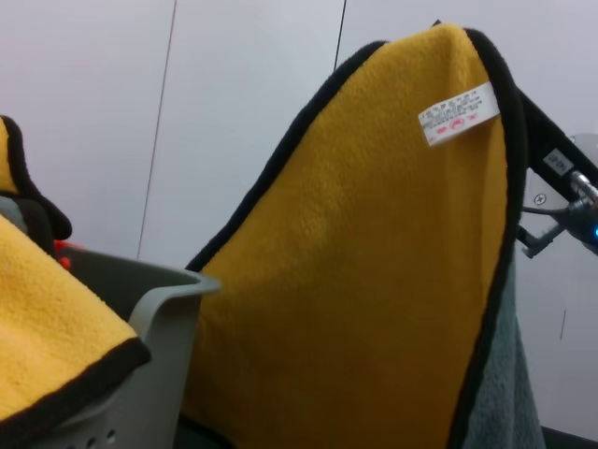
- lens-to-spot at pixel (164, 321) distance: 21cm
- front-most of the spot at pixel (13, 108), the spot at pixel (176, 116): the spot at pixel (13, 108)
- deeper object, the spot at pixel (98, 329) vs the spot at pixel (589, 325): the spot at pixel (589, 325)
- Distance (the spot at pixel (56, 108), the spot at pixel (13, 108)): 4cm
